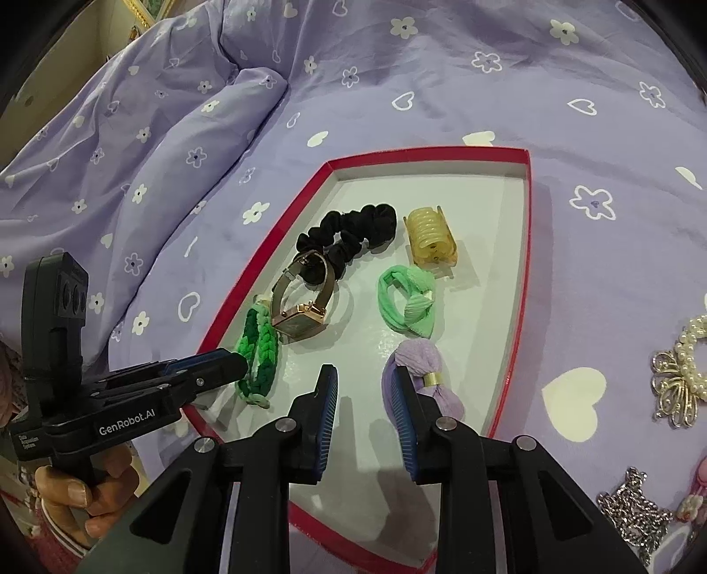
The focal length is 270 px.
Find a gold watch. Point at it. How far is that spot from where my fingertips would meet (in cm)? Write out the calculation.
Where the fingertips would meet: at (361, 377), depth ≈ 12.9 cm
Gold watch: at (303, 317), depth ≈ 17.4 cm
Forward = object depth - fingertip depth = 17.4 - 12.9 = 4.5 cm
Right of the fingertips ≈ -3.7 cm
Down from the fingertips ≈ -2.7 cm
Total distance = √(forward² + right² + down²) = √(4.5² + (-3.7)² + (-2.7)²) = 6.4 cm
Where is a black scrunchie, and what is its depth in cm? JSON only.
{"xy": [374, 224], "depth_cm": 19.9}
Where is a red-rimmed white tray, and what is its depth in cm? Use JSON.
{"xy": [366, 513], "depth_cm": 10.9}
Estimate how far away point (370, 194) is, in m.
0.25
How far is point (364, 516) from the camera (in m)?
0.11
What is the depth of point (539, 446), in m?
0.06
